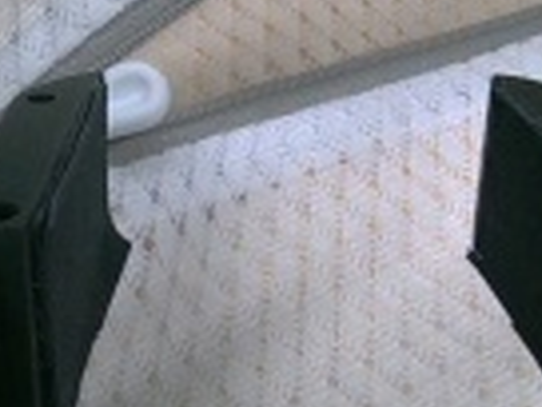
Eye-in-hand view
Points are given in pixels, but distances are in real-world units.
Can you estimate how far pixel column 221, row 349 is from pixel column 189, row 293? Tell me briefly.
Looks like 1.0 cm.
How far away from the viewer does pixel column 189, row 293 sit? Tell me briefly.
Pixel column 189, row 293 sits about 13.7 cm away.
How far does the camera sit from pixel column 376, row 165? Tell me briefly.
Roughly 15.1 cm from the viewpoint.
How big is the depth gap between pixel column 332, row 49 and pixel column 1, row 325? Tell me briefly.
Pixel column 332, row 49 sits 8.1 cm further back.
